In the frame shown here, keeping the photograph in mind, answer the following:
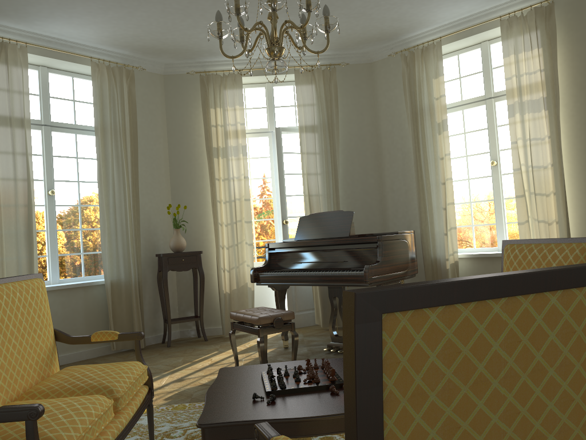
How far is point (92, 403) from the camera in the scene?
6.91 feet

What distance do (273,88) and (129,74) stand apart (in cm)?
196

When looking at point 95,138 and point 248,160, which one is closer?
point 95,138

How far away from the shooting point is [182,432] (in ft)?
10.6

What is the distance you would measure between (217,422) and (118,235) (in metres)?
4.39

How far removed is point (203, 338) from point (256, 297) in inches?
37.3

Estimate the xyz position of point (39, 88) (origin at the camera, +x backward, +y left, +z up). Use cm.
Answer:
(-587, 294, 152)

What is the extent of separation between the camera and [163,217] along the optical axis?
6610mm

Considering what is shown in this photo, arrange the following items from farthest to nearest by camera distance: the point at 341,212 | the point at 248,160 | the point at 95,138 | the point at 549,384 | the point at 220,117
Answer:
the point at 248,160
the point at 220,117
the point at 95,138
the point at 341,212
the point at 549,384

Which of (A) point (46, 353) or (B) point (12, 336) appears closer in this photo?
(B) point (12, 336)

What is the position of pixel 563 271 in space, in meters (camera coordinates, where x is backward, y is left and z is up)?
(-0.97, -0.52, -0.10)

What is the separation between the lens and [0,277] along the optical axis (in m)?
5.01

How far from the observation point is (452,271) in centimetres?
595

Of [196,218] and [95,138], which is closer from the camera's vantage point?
[95,138]

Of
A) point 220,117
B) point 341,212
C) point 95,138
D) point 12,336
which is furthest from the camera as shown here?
point 220,117

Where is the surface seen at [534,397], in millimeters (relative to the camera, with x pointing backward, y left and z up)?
(-979, -466, -342)

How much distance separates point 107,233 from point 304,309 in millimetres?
2698

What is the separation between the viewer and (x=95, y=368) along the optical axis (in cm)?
262

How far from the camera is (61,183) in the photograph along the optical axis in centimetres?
599

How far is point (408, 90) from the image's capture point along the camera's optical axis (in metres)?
6.29

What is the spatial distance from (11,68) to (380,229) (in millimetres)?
4679

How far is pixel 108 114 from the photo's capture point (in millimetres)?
5957

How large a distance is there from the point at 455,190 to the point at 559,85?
1700mm
